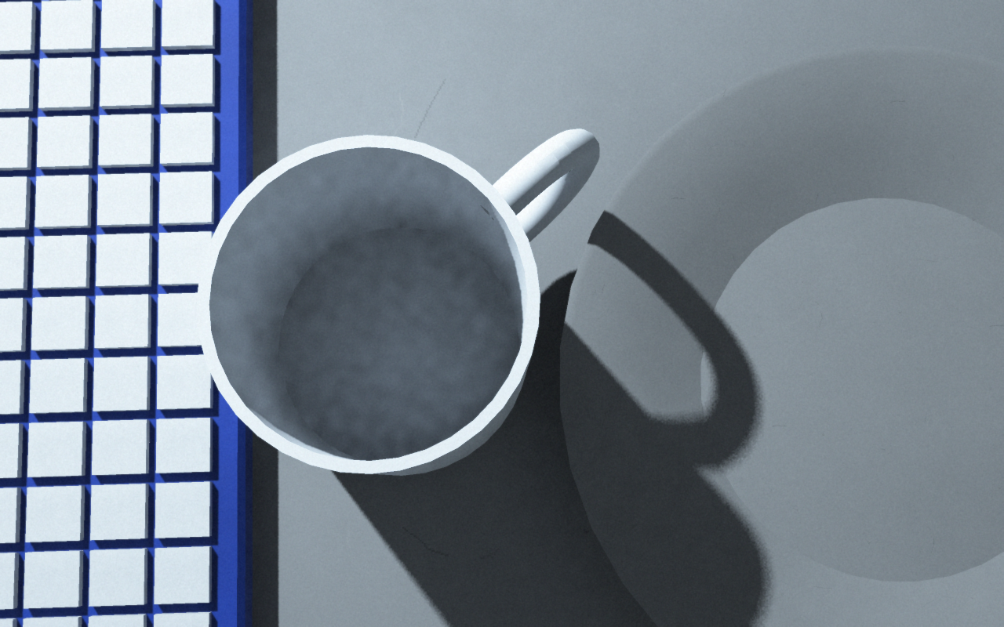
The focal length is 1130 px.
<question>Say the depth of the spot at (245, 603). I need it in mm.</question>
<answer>336 millimetres.</answer>
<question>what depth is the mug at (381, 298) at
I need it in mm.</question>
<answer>357 millimetres.</answer>
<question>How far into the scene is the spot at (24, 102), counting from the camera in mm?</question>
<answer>352 millimetres.</answer>
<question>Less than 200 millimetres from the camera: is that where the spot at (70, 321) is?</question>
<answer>No.</answer>
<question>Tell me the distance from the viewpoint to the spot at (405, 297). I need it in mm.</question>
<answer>357 millimetres.</answer>
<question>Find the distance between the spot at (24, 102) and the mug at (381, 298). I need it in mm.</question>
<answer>127 millimetres.</answer>
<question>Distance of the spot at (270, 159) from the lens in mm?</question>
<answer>368 millimetres.</answer>
